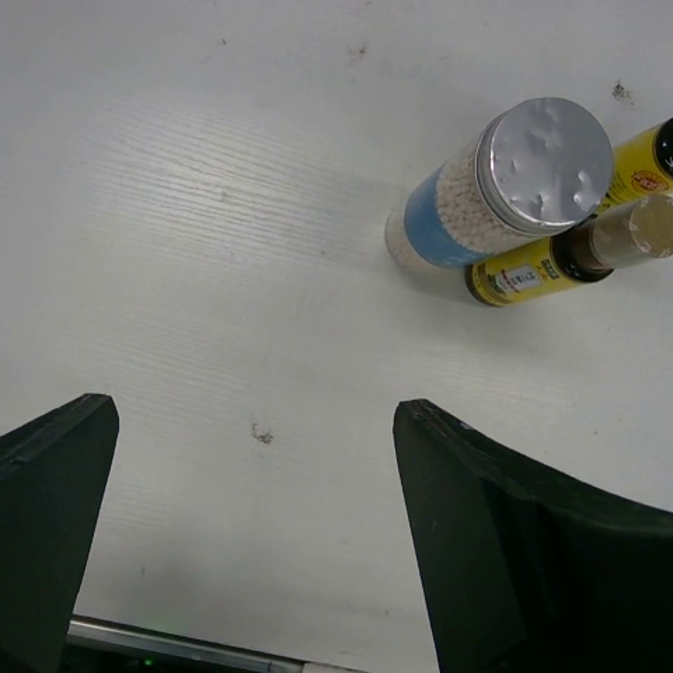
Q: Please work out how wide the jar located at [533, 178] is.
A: ~0.051 meters
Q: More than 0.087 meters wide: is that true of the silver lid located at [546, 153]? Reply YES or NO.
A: NO
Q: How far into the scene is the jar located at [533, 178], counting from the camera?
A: ~0.226 meters
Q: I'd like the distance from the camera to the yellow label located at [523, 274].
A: ~0.302 meters
